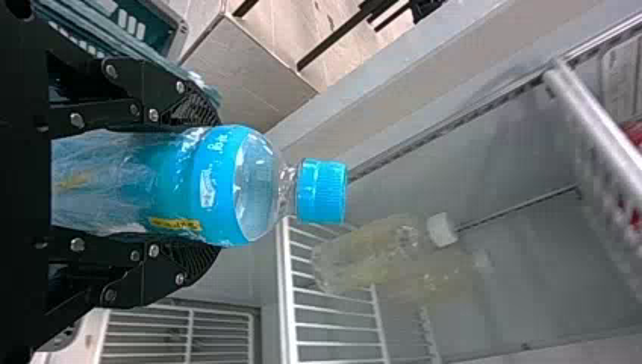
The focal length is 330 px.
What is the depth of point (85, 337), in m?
0.506
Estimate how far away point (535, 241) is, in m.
0.504
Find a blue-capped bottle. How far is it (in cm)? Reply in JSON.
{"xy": [203, 185], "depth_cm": 14.2}
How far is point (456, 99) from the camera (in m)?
0.296
